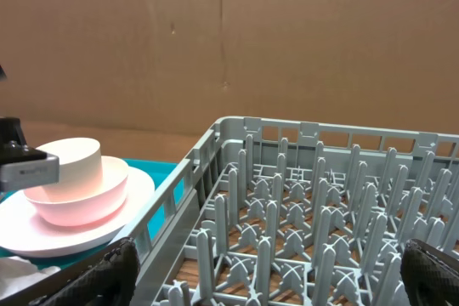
Looking at this photo directly, which side of the picture is the white napkin at (20, 274) on, left or right?
left
Sliding the camera sideways to centre the white napkin at (20, 274), which way should it move, left or right?
left
